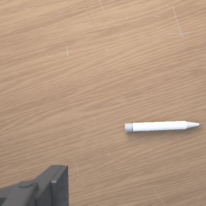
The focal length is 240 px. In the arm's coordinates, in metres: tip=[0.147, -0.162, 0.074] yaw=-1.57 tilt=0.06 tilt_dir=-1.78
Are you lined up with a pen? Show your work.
Pen: pixel (159, 125)
Where the gripper would land: (135, 114)
Gap right in the image: about 0.026 m
Gap up in the image: about -0.011 m
Image right, in the arm's axes = (cos(yaw), sin(yaw)) = (cos(-1.57), sin(-1.57)) = (0.001, -1.000)
Image up, in the arm's axes = (-sin(yaw), cos(yaw)) = (1.000, 0.001)
Move = gap right * image right + gap up * image up = 0.026 * (0.001, -1.000) + (-0.011) * (1.000, 0.001) = (-0.011, -0.026) m
Goal = tip + move = (0.147, -0.162) + (-0.011, -0.026) = (0.136, -0.188) m
Length of the move = sqrt((-0.011)^2 + (-0.026)^2) = 0.028 m
Lined up (within 0.02 m)? 0.028 >= 0.02, so no
